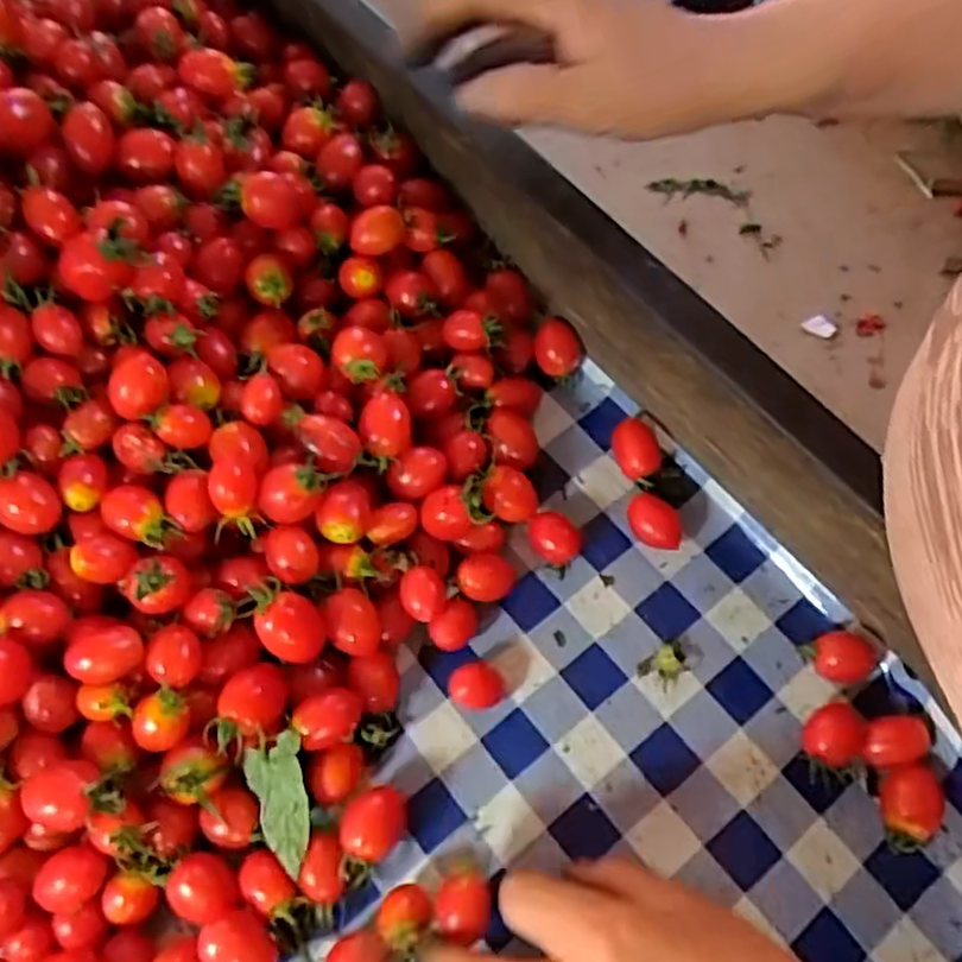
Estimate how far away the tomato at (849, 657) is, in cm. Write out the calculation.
Edge pixels: (813, 658), (878, 658)
Actual size ≈ 3.1 cm
Apparent size = 878 - 813 = 65 px
Focal length ≈ 820 px
Distance = focal length * actual size / apparent size = 820 * 3.1 / 65 = 39.1 cm
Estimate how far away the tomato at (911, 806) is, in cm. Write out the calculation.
Edge pixels: (911, 764), (911, 848)
Actual size ≈ 3.7 cm
Apparent size = 848 - 764 = 84 px
Distance = focal length * actual size / apparent size = 820 * 3.7 / 84 = 36.1 cm
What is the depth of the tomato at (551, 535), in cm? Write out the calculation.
Edge pixels: (554, 511), (554, 566)
Actual size ≈ 2.8 cm
Apparent size = 566 - 511 = 55 px
Distance = focal length * actual size / apparent size = 820 * 2.8 / 55 = 41.7 cm
